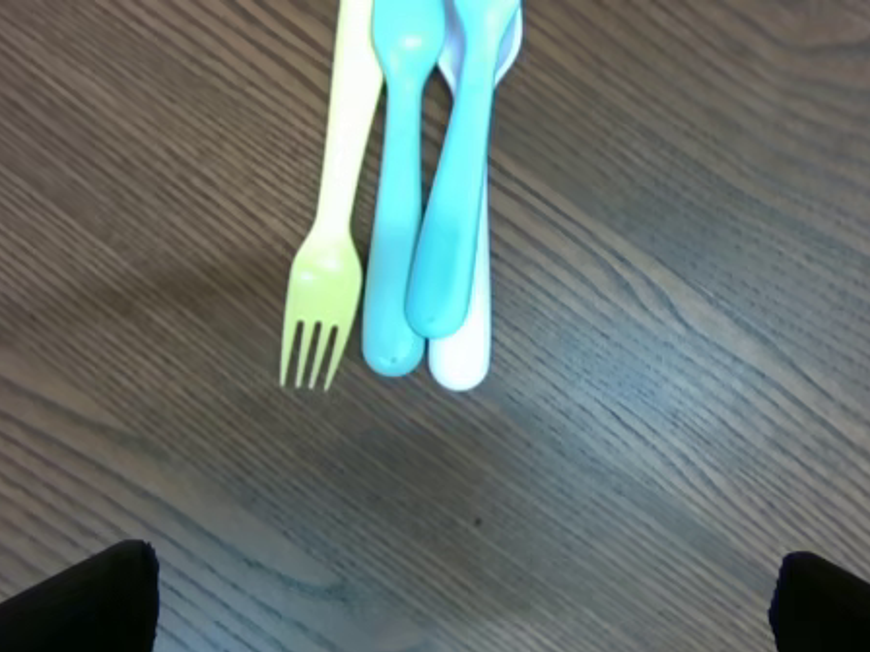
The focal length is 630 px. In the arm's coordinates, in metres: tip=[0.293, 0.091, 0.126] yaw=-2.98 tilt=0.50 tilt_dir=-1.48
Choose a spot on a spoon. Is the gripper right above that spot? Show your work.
Spoon: pixel (461, 350)
Where the gripper would land: (451, 460)
Offset right in the image ~ 0.002 m
Offset up in the image ~ 0.040 m
Image right, in the arm's axes = (cos(yaw), sin(yaw)) = (cos(-2.98), sin(-2.98)) = (-0.987, -0.161)
Image up, in the arm's axes = (-sin(yaw), cos(yaw)) = (0.161, -0.987)
Move = offset right * image right + offset up * image up = 0.002 * (-0.987, -0.161) + 0.040 * (0.161, -0.987) = (0.004, -0.040) m
Goal = tip + move = (0.293, 0.091) + (0.004, -0.040) = (0.297, 0.051) m
Distance to move = sqrt(0.004**2 + (-0.040)**2) = 0.040 m
Lined up (within 0.02 m)? 0.040 >= 0.02, so no
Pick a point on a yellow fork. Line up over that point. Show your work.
Yellow fork: pixel (323, 284)
Where the gripper would land: (451, 460)
Offset right in the image ~ -0.047 m
Offset up in the image ~ 0.062 m
Image right, in the arm's axes = (cos(yaw), sin(yaw)) = (cos(-2.98), sin(-2.98)) = (-0.987, -0.161)
Image up, in the arm's axes = (-sin(yaw), cos(yaw)) = (0.161, -0.987)
Move = offset right * image right + offset up * image up = -0.047 * (-0.987, -0.161) + 0.062 * (0.161, -0.987) = (0.056, -0.054) m
Goal = tip + move = (0.293, 0.091) + (0.056, -0.054) = (0.349, 0.037) m
Distance to move = sqrt(0.056**2 + (-0.054)**2) = 0.078 m
Already lined up (within 0.02 m)? 0.078 >= 0.02, so no
